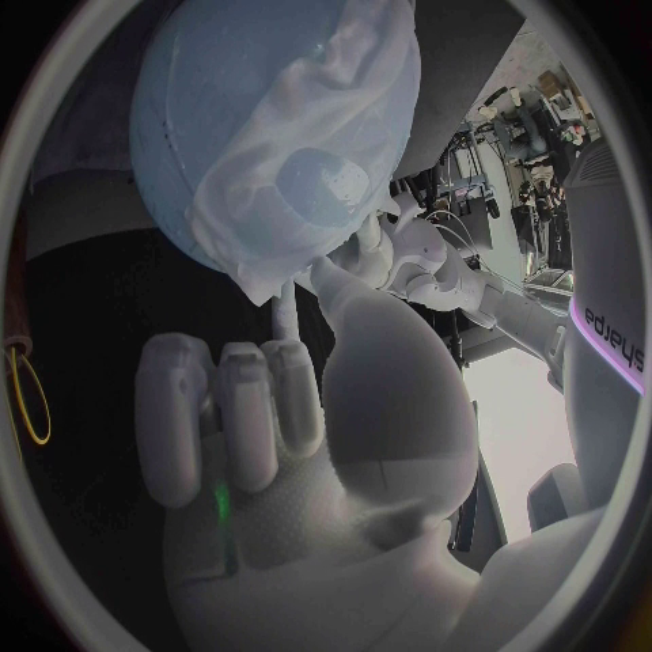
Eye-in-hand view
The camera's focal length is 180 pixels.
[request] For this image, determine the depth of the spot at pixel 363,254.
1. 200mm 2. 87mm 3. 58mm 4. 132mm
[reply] 1
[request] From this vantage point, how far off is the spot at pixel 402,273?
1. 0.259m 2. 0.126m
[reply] 1
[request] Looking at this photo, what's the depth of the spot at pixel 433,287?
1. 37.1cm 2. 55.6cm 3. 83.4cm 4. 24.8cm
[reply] 4
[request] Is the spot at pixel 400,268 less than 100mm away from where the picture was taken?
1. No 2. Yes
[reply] 1
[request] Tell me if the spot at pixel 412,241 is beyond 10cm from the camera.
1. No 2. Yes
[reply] 2
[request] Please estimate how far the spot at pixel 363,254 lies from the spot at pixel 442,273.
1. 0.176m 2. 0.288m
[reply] 1
